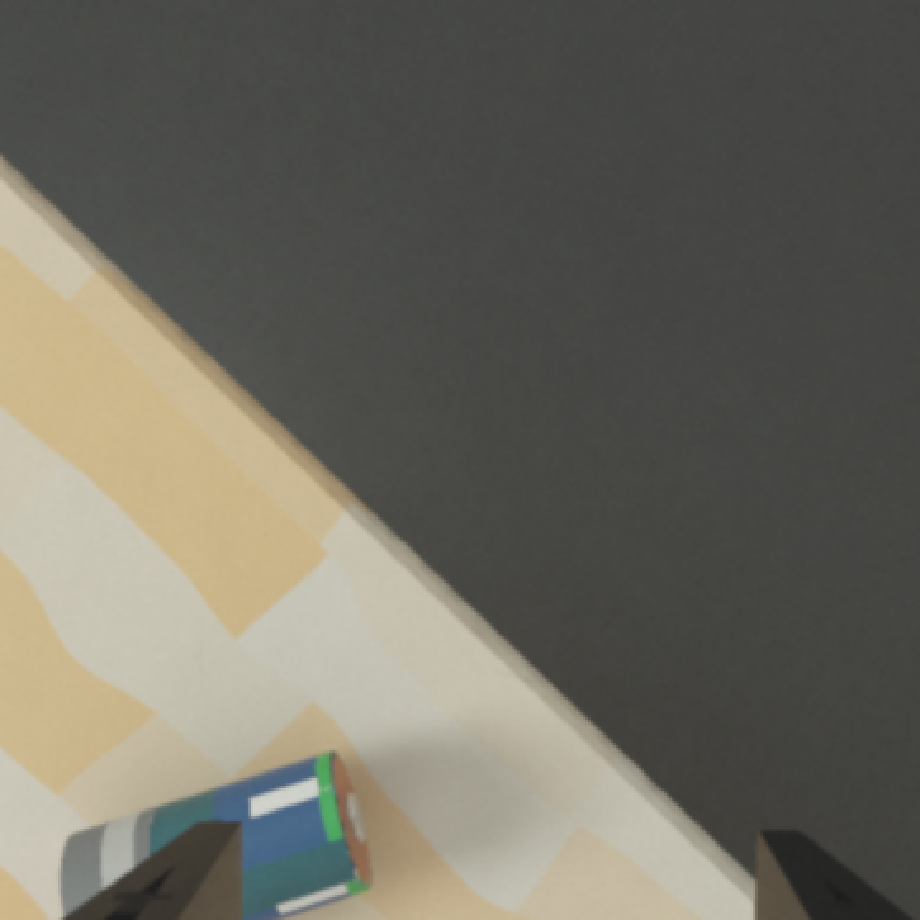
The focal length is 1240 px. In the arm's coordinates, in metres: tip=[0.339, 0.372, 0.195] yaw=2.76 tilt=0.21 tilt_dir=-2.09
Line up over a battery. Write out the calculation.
Battery: at (282, 840)
Where the gripper would land: (485, 715)
Gap right in the image ≈ -0.035 m
Gap up in the image ≈ -0.018 m
Image right, in the arm's axes = (cos(yaw), sin(yaw)) = (cos(2.76), sin(2.76)) = (-0.928, 0.372)
Image up, in the arm's axes = (-sin(yaw), cos(yaw)) = (-0.372, -0.928)
Move = gap right × image right + gap up × image up = -0.035 × (-0.928, 0.372) + (-0.018) × (-0.372, -0.928) = (0.039, 0.004) m
New position = tip + move = (0.339, 0.372) + (0.039, 0.004) = (0.378, 0.376) m
Distance to move = √(0.039² + 0.004²) = 0.039 m
Lined up before the move (within 0.02 m)? 0.039 ≥ 0.02, so no
